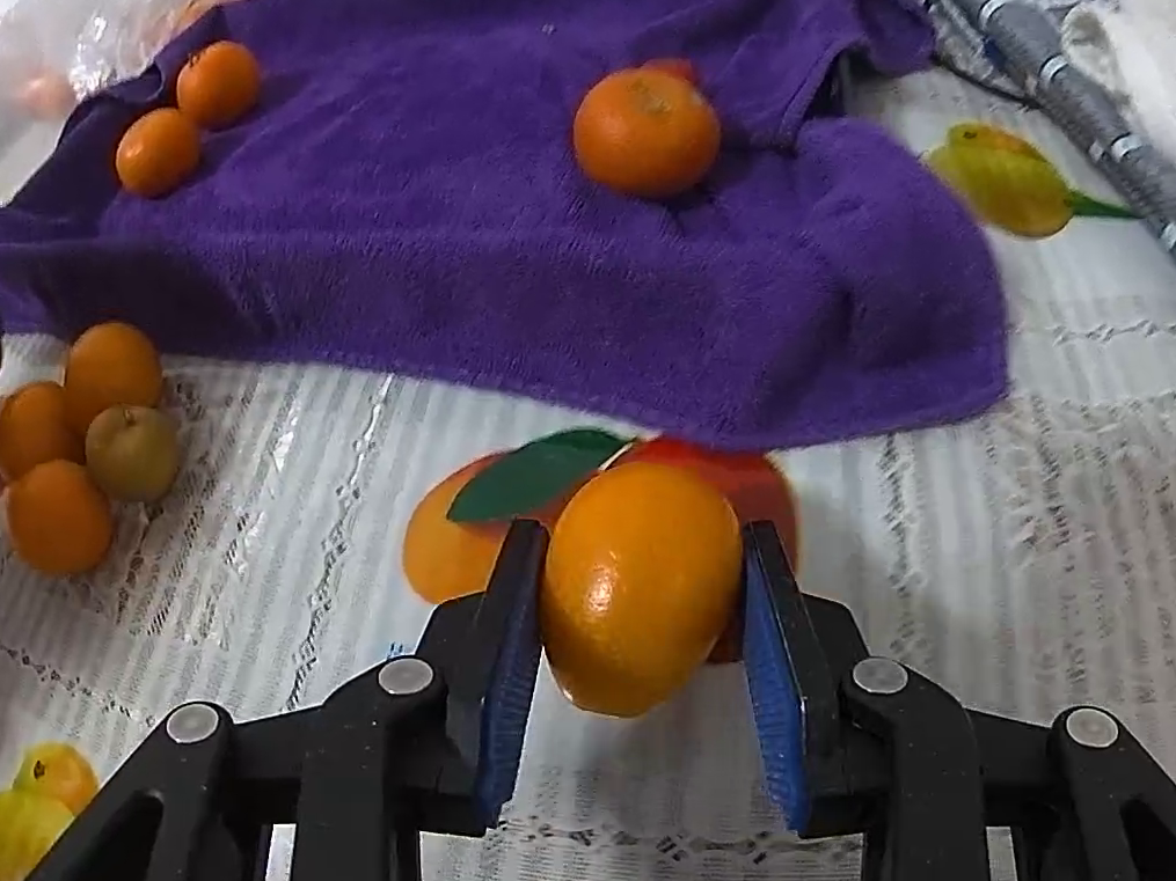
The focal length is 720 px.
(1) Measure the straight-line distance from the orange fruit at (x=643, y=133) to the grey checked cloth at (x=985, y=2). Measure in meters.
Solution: Estimated: 0.160 meters.
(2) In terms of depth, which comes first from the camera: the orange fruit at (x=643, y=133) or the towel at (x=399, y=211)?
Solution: The orange fruit is closest.
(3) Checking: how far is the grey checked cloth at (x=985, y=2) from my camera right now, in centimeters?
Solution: 22.8 centimeters or so.
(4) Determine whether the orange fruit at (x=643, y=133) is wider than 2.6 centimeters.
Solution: yes
